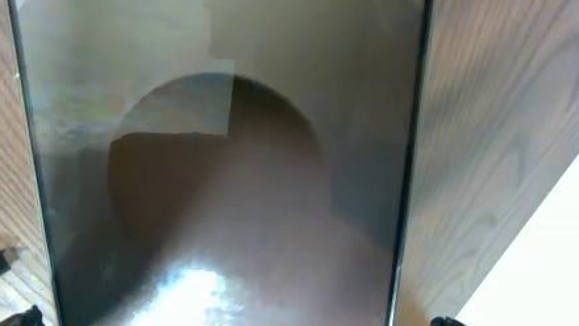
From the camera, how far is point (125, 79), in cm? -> 19.2 centimetres
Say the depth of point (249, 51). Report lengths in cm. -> 20.7 centimetres
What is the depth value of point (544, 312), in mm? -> 610 millimetres
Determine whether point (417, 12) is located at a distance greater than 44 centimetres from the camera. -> no
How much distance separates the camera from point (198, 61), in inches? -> 7.9 inches
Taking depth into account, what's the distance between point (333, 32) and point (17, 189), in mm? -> 183 millimetres
